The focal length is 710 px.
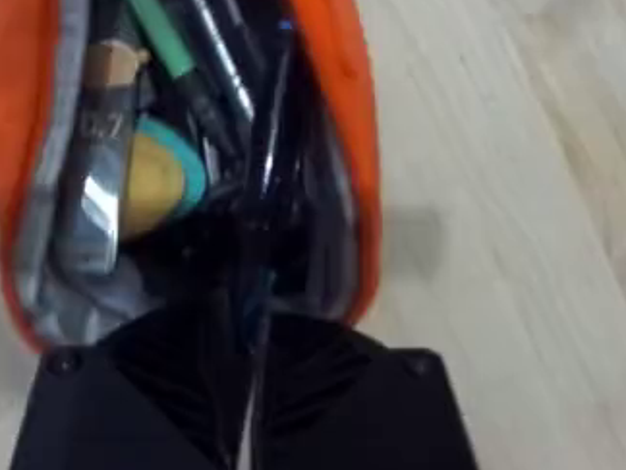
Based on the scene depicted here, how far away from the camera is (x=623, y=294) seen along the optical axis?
327mm

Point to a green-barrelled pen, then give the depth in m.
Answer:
(157,22), 0.241 m

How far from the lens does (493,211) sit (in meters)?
0.31

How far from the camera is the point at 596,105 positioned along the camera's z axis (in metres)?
0.32

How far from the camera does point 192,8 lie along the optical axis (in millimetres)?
240

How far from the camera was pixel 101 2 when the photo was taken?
0.24 meters

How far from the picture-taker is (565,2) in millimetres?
309

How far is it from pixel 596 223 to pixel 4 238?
24.5 centimetres

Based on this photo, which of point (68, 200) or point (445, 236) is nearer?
point (68, 200)

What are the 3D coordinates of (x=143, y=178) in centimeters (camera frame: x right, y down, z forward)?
(-5.8, -1.9, 23.7)

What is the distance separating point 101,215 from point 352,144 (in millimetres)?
86

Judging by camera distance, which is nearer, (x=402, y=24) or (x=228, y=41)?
(x=228, y=41)

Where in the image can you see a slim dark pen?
(257, 173)

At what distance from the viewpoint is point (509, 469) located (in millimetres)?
322

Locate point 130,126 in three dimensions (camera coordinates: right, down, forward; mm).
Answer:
(-63, -37, 239)

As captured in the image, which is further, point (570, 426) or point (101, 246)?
point (570, 426)

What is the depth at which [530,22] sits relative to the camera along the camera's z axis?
1.007 feet

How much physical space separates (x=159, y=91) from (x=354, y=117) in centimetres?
8.2

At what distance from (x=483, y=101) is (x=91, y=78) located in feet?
0.53
